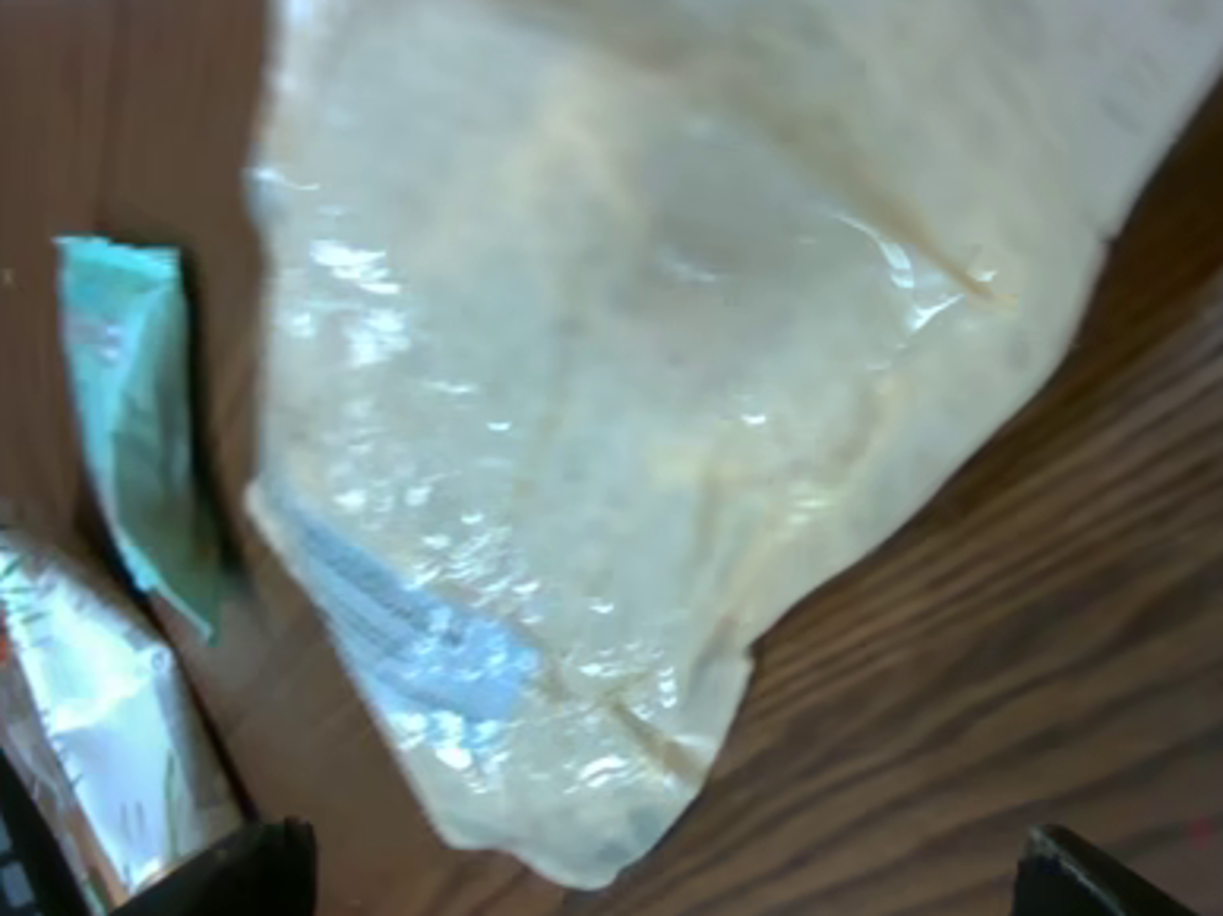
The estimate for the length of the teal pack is one hundred ten millimetres.
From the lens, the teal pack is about three hundred four millimetres away.
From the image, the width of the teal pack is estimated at thirty-five millimetres.
